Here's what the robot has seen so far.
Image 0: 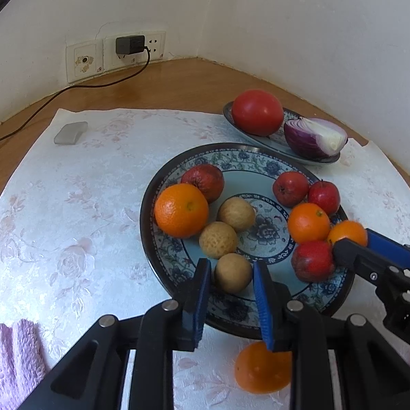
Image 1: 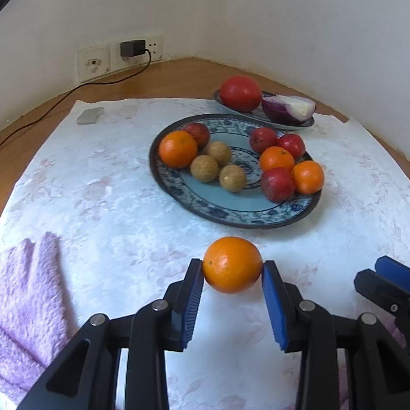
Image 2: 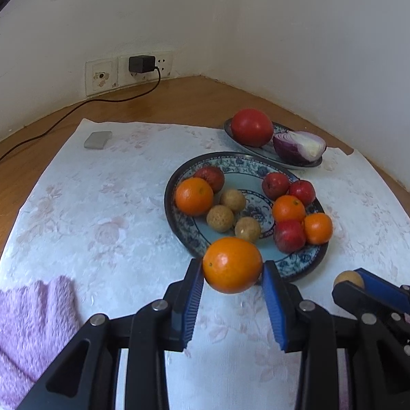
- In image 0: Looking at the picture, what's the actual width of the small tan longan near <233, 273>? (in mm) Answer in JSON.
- {"value_mm": 23}
